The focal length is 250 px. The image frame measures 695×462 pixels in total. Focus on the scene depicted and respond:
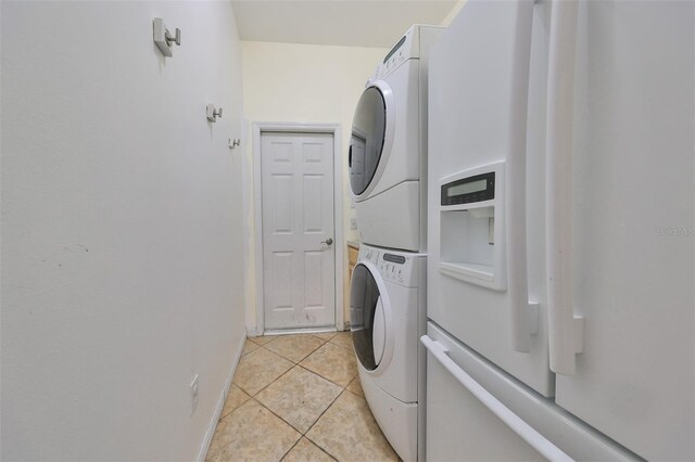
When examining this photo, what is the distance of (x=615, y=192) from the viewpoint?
0.34 metres

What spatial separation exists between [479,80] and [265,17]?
2170mm

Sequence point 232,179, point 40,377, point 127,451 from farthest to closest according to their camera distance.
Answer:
point 232,179 > point 127,451 > point 40,377

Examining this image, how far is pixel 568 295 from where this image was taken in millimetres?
358

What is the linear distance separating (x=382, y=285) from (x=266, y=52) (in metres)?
2.38

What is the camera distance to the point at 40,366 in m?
0.41

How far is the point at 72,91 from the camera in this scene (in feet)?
1.56

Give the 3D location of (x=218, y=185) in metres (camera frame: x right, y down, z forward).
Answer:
(-0.77, -0.27, 1.48)

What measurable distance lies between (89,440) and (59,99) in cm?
66

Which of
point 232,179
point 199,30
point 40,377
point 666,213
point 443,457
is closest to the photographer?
point 666,213

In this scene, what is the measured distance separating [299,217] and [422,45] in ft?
5.83

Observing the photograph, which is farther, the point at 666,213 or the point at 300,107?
the point at 300,107

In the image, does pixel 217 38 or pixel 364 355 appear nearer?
pixel 364 355

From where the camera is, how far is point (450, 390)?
73 centimetres

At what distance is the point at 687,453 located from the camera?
29 centimetres

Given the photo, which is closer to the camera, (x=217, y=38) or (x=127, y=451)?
(x=127, y=451)

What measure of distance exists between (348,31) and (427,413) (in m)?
2.72

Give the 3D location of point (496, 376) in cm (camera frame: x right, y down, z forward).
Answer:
(34, 33, 56)

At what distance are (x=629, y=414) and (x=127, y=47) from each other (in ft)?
4.03

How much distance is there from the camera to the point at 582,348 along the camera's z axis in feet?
1.24

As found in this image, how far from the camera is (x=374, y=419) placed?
1.33m

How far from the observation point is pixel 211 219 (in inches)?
51.7

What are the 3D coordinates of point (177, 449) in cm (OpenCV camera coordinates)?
(-58, 74, 84)
